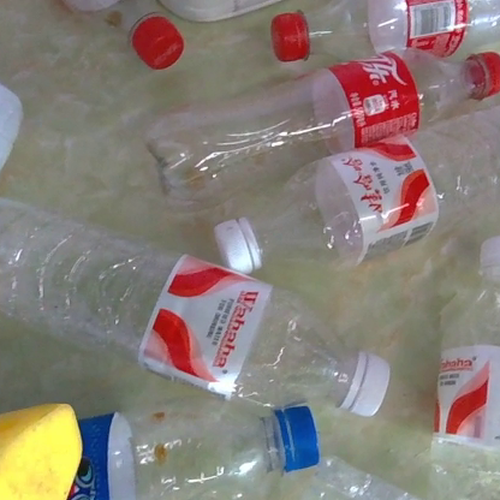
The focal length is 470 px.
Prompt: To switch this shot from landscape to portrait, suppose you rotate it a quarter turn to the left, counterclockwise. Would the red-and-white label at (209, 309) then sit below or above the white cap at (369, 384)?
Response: below

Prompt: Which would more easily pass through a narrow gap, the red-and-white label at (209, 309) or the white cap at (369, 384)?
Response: the white cap

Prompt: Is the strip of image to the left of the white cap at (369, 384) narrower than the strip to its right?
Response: no

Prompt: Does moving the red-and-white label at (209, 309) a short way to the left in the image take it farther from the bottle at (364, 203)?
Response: yes

